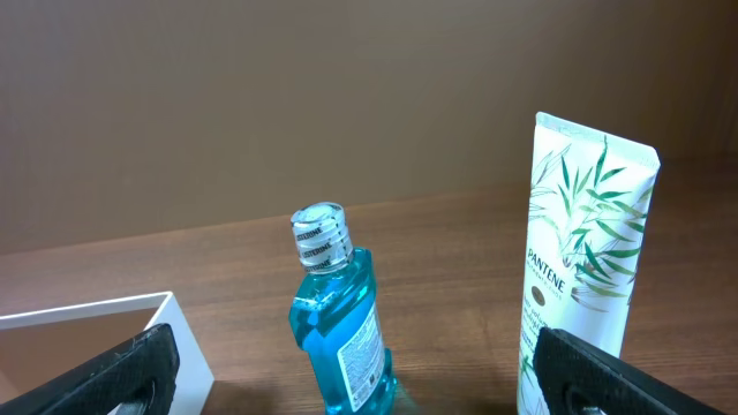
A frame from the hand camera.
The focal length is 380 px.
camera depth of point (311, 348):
8 in
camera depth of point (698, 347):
11 in
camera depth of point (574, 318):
7 in
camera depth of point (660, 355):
11 in
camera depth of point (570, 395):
3 in
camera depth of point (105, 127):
23 in
